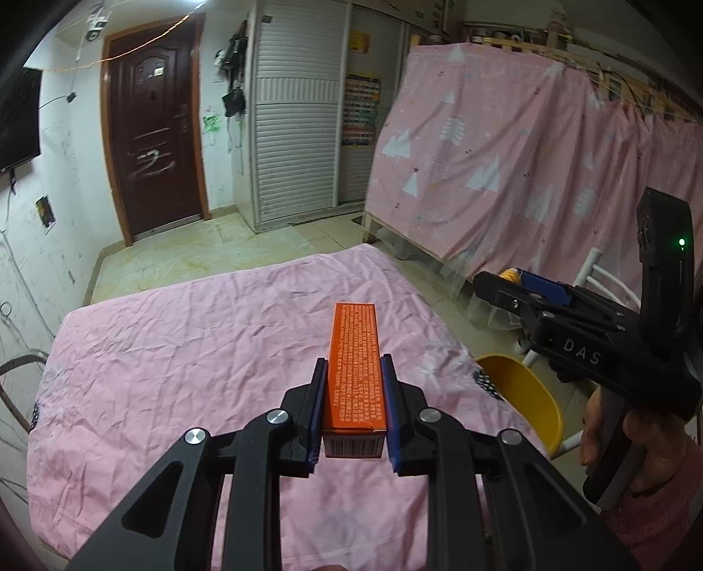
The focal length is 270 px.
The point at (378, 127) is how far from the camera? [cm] about 208.4cm
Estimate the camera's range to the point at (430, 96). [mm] about 1205mm
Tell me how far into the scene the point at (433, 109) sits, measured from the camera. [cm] about 122.2cm
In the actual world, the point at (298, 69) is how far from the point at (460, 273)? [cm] about 176.9cm
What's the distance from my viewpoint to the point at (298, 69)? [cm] about 136.0cm
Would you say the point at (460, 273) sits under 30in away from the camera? nope
